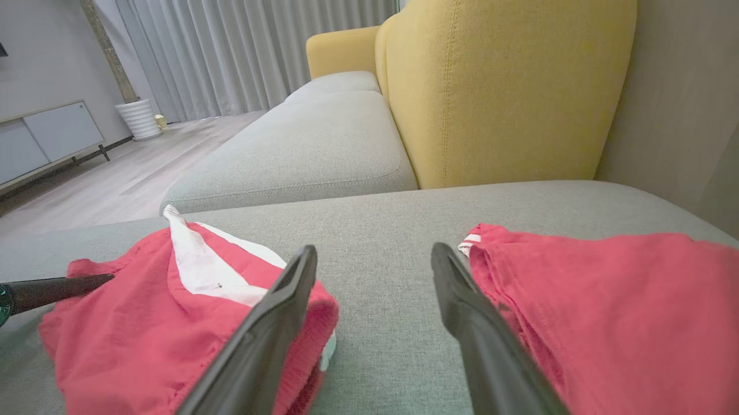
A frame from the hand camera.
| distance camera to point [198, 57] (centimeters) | 320 |
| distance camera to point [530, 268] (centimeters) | 20 |
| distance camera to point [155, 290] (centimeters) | 23 |
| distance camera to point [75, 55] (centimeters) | 237 |
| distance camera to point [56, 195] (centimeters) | 176 |
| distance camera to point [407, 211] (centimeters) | 34 |
